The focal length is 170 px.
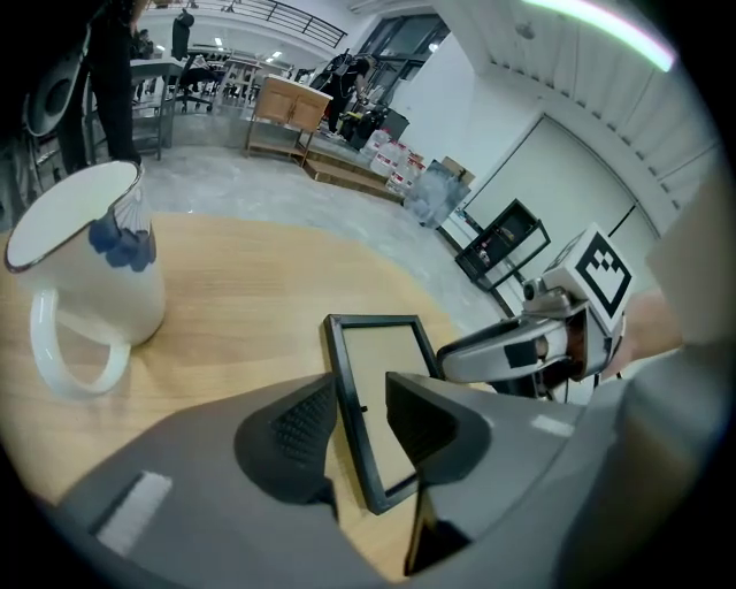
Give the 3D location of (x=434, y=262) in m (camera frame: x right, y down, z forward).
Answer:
(0.693, -0.297, 1.650)

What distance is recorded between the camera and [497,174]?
1888 millimetres

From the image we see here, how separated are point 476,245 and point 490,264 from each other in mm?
287

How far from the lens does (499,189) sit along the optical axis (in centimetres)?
193.5

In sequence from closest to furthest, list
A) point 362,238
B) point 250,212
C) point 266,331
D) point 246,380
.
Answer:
1. point 246,380
2. point 266,331
3. point 250,212
4. point 362,238

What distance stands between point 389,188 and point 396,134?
1.10m

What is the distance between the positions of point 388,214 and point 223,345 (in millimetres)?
1996

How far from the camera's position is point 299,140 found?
1.51m

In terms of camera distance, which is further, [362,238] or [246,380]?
[362,238]

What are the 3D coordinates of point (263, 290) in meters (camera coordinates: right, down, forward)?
(-0.090, -0.002, 0.141)

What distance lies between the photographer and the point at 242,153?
118.7 centimetres

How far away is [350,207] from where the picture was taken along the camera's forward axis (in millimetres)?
1441

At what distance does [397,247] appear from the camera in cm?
141.2

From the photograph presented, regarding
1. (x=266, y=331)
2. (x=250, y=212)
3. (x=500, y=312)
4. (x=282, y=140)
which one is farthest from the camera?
(x=500, y=312)

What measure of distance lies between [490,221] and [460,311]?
1837 mm

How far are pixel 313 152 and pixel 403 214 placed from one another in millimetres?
1316

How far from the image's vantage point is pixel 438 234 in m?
2.49

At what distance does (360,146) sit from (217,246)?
3.39 meters

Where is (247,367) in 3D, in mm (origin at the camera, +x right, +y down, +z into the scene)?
(-82, 53, 102)

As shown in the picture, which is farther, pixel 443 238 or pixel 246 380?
pixel 443 238

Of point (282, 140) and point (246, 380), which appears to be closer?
point (246, 380)

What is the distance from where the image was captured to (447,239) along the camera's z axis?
2542 millimetres

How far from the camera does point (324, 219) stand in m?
1.12
